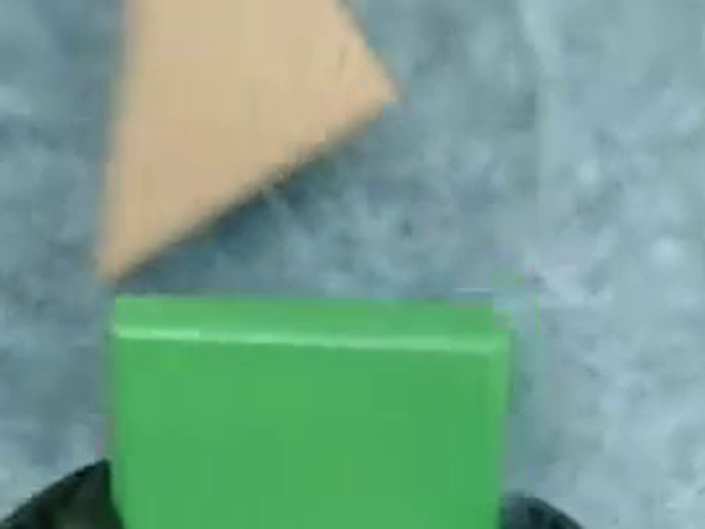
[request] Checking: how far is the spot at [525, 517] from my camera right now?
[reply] 116 mm
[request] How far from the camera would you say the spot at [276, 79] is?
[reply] 105 mm
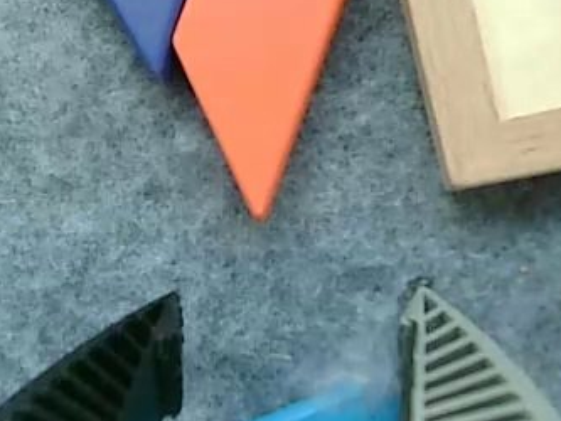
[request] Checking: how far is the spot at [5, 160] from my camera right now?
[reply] 136 mm
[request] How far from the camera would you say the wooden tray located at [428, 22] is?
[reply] 124 mm
